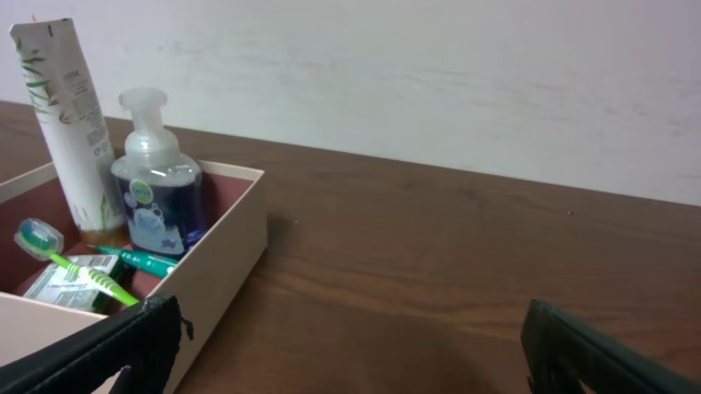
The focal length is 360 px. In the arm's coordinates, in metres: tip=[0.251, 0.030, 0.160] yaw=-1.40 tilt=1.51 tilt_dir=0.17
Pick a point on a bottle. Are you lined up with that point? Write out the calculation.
Bottle: pixel (157, 173)
Where the gripper would land, going straight down: below the image
Offset right in the image ≈ -0.157 m
Offset up in the image ≈ 0.198 m
Image right, in the arm's axes = (cos(yaw), sin(yaw)) = (cos(-1.40), sin(-1.40)) = (0.170, -0.985)
Image up, in the arm's axes = (-sin(yaw), cos(yaw)) = (0.985, 0.170)
Move = offset right × image right + offset up × image up = -0.157 × (0.170, -0.985) + 0.198 × (0.985, 0.170) = (0.168, 0.188) m
New position = tip + move = (0.251, 0.030) + (0.168, 0.188) = (0.419, 0.218) m
Distance to move = √(0.168² + 0.188²) = 0.252 m
Lined up (within 0.02 m)? 0.252 ≥ 0.02, so no
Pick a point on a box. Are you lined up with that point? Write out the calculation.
Box: pixel (208, 277)
Where the gripper would land, going straight down: below the image
Offset right in the image ≈ -0.100 m
Offset up in the image ≈ 0.134 m
Image right, in the arm's axes = (cos(yaw), sin(yaw)) = (cos(-1.40), sin(-1.40)) = (0.170, -0.985)
Image up, in the arm's axes = (-sin(yaw), cos(yaw)) = (0.985, 0.170)
Move = offset right × image right + offset up × image up = -0.100 × (0.170, -0.985) + 0.134 × (0.985, 0.170) = (0.115, 0.121) m
New position = tip + move = (0.251, 0.030) + (0.115, 0.121) = (0.366, 0.151) m
Distance to move = √(0.115² + 0.121²) = 0.167 m
Lined up (within 0.02 m)? 0.167 ≥ 0.02, so no
